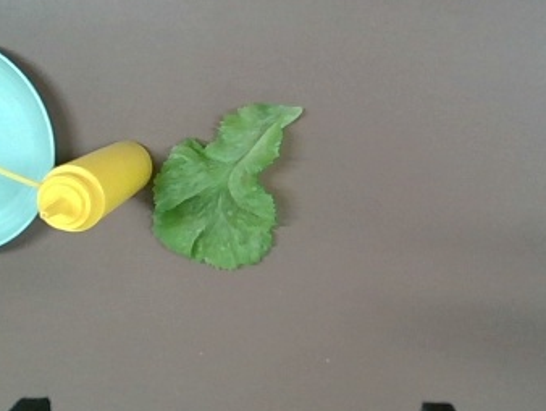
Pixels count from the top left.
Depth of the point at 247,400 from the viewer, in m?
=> 0.612 m or so.
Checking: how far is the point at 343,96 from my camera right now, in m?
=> Close to 0.540 m.
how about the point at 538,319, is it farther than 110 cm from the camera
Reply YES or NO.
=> NO
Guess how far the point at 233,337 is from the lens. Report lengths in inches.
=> Approximately 23.6 in.
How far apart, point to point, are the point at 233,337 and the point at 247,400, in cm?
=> Somewhere around 6.7 cm.
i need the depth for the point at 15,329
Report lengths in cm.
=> Looks like 61.6 cm.
